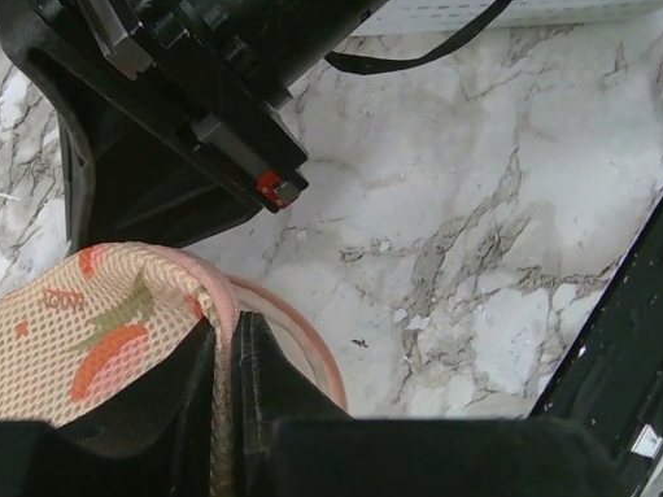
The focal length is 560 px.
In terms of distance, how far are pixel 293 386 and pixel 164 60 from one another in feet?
0.250

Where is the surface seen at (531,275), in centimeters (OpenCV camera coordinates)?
(10.6, 1.5, 32.0)

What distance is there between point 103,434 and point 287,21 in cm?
11.1

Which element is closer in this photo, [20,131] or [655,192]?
[20,131]

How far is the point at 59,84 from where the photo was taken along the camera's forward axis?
0.126m

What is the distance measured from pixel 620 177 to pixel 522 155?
57mm

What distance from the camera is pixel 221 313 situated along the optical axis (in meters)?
0.140

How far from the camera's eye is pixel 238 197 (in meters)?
0.182

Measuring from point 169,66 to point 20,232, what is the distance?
211 mm

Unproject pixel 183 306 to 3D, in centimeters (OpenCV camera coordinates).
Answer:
(-4.5, 1.8, 16.5)

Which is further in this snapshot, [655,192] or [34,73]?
[655,192]

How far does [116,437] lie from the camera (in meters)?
0.067

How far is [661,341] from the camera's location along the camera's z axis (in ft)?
1.060

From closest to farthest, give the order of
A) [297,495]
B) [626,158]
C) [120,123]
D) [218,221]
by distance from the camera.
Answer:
1. [297,495]
2. [120,123]
3. [218,221]
4. [626,158]

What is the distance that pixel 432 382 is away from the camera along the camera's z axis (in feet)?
0.988

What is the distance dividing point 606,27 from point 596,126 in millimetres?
64

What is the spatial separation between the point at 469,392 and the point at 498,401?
0.053 ft

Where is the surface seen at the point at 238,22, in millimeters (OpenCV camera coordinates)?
(-23, -56, 137)

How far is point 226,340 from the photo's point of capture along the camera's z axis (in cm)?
11.9

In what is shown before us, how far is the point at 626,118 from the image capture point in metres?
0.348

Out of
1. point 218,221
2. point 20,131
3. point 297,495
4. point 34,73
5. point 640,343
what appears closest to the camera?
point 297,495

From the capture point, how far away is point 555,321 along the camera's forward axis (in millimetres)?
317

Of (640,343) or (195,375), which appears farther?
(640,343)
